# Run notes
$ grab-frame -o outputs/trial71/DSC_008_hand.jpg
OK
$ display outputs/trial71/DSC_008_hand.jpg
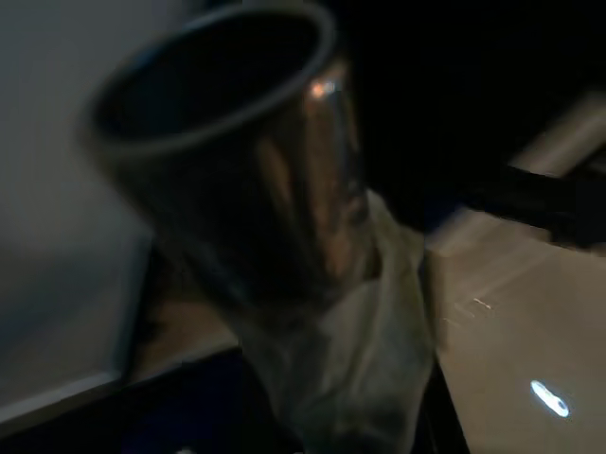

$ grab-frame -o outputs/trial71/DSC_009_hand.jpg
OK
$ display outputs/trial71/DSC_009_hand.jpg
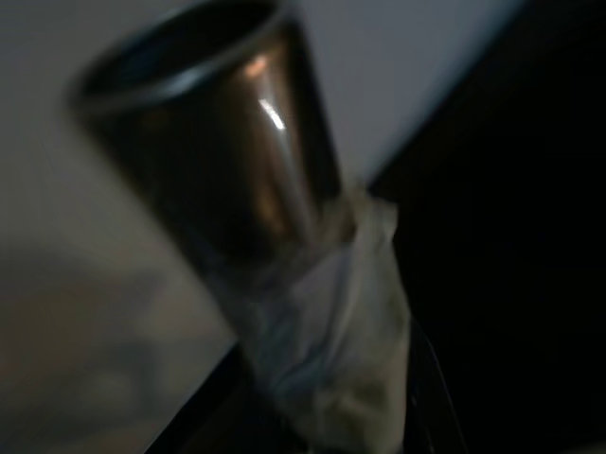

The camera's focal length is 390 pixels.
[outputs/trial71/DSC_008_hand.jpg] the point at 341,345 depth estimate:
2.8 in
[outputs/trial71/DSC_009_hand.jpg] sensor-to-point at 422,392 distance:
2.6 in
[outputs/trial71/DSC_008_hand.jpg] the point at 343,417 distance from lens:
2.7 in
